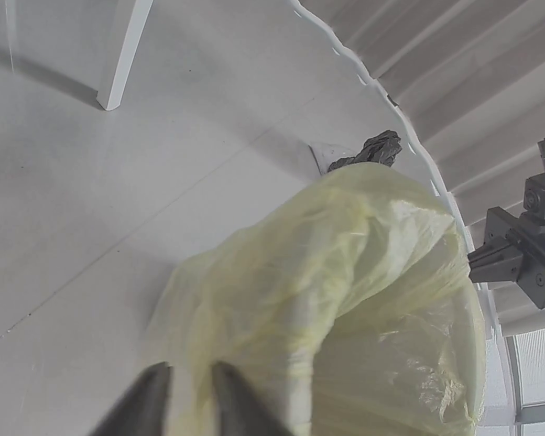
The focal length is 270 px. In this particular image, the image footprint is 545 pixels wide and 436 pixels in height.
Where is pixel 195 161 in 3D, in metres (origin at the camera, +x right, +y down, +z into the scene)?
(-0.109, -0.084, 0.383)

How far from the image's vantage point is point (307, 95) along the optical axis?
0.70 meters

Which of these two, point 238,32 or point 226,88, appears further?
point 238,32

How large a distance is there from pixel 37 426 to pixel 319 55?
3.796 ft

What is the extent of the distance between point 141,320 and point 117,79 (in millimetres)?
296

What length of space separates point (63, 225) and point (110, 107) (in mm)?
182

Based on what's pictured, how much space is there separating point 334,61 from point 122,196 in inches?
39.26

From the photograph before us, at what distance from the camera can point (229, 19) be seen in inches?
25.25

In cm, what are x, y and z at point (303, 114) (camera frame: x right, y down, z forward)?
(8.1, -24.0, 64.0)

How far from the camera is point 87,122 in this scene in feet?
0.95

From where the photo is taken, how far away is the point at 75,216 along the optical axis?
24.5cm

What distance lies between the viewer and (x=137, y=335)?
249 millimetres

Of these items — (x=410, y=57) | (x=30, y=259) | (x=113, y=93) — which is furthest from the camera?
(x=410, y=57)

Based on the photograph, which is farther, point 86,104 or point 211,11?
point 211,11

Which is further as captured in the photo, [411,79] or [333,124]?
[411,79]

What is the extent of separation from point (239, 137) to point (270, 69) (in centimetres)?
29.4

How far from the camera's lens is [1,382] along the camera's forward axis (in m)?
0.14

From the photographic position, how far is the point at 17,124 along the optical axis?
0.22m

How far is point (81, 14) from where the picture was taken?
345mm

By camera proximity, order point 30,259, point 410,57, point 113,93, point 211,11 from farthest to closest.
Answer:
point 410,57
point 211,11
point 113,93
point 30,259

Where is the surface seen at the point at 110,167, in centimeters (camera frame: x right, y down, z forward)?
(-19.5, -6.5, 29.2)

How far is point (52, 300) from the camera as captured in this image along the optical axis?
0.20m

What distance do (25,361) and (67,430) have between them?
8.1 cm
